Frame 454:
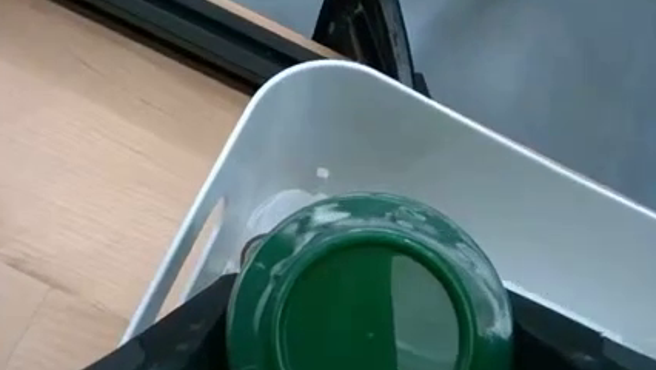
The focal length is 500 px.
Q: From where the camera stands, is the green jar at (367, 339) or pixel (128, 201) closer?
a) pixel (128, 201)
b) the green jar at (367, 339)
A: b
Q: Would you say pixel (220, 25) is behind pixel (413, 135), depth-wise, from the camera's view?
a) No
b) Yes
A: b
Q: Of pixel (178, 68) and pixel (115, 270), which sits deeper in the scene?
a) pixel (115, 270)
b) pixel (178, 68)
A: b
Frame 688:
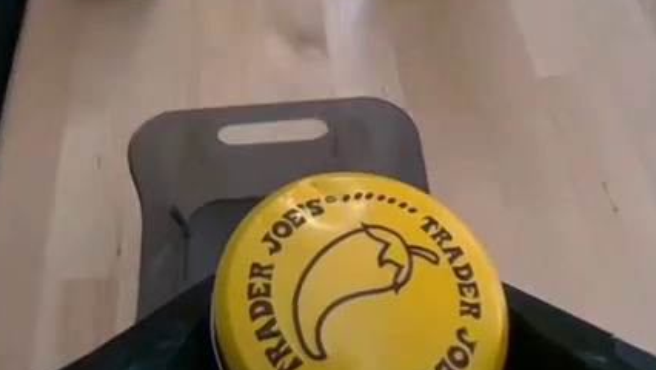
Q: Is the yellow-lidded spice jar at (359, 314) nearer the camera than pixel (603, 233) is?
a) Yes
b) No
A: a
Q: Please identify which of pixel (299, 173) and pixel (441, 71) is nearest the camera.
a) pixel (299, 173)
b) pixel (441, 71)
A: a
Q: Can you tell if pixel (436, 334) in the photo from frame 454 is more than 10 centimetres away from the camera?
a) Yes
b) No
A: b
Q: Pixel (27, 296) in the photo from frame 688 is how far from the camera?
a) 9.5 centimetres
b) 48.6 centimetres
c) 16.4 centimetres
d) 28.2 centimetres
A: d
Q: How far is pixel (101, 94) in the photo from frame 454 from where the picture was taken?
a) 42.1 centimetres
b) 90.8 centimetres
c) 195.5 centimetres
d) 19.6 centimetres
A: d
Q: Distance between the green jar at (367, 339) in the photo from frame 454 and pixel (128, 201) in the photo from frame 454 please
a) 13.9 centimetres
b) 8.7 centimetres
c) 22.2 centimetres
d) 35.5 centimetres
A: a
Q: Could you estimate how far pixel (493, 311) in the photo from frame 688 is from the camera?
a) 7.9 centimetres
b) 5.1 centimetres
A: a
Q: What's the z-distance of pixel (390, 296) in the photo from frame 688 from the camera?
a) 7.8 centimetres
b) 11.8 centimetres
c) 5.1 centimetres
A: a
